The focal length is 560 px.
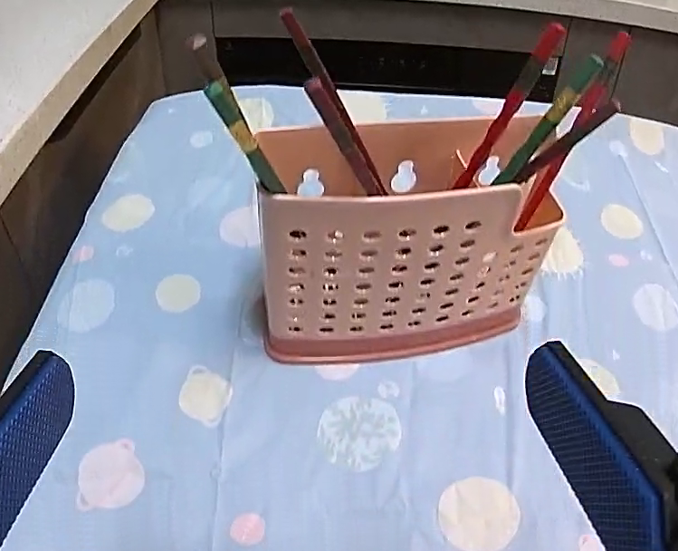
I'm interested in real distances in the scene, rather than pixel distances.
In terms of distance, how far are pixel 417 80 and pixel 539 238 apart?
0.64 meters

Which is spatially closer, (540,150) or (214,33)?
(540,150)

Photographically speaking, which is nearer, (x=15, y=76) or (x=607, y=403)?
(x=607, y=403)

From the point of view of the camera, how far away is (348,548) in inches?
11.30

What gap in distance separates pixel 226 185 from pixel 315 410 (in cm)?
23.0

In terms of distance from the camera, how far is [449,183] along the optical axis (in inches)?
13.69

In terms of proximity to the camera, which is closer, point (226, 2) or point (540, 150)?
point (540, 150)

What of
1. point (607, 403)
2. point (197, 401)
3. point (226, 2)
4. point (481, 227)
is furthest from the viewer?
point (226, 2)

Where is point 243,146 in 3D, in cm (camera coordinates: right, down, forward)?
(-3.9, -5.3, 22.4)

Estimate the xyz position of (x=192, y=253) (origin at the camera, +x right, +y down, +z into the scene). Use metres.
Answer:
(-0.114, -0.016, 0.424)

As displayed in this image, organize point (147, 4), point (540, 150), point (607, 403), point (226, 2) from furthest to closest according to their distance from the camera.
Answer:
point (226, 2)
point (147, 4)
point (540, 150)
point (607, 403)

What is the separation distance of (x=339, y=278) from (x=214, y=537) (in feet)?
0.54

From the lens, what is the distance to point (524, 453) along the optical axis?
328 millimetres

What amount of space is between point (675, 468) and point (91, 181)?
67.2cm

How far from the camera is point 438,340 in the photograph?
37.9 centimetres

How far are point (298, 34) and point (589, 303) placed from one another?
0.998ft

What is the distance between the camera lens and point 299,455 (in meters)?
0.32

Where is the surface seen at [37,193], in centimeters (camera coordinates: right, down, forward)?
(-30.6, -7.5, 50.4)

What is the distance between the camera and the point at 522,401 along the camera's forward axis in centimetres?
35.3

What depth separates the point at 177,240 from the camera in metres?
0.43

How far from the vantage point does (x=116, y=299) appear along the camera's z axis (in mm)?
387

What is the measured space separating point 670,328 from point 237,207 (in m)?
0.37

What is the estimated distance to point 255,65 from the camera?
876mm
